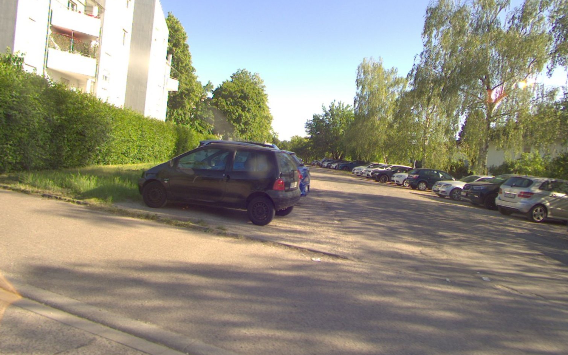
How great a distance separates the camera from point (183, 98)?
5796 centimetres

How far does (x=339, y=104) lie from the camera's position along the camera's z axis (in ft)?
240

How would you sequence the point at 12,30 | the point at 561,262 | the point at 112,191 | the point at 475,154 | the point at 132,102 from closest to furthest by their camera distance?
the point at 561,262
the point at 112,191
the point at 12,30
the point at 475,154
the point at 132,102

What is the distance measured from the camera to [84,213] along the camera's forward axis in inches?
265

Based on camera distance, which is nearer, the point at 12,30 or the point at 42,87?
the point at 42,87

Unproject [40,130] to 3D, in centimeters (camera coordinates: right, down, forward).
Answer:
(-675, -124, 1070)

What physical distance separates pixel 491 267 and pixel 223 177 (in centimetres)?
492

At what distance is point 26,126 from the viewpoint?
1040cm

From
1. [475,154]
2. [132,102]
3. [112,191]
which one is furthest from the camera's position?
[132,102]

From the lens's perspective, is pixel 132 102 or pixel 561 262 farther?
pixel 132 102

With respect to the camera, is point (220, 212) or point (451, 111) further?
point (451, 111)

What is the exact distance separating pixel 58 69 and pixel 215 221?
24.4 metres

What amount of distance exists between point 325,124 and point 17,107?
6365 centimetres

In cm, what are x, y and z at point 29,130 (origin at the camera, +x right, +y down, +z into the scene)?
(-691, -122, 1052)

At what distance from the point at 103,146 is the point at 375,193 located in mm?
11481

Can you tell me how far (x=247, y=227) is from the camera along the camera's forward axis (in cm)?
690

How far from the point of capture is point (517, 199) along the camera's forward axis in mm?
13083

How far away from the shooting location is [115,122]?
15.4 m

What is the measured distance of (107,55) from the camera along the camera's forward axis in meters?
30.6

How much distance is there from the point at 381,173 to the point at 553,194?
1615cm

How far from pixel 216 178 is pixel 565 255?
7023mm

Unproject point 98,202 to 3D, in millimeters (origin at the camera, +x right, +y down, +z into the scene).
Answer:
(-3678, 478, 7623)

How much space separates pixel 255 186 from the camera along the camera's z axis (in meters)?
7.17
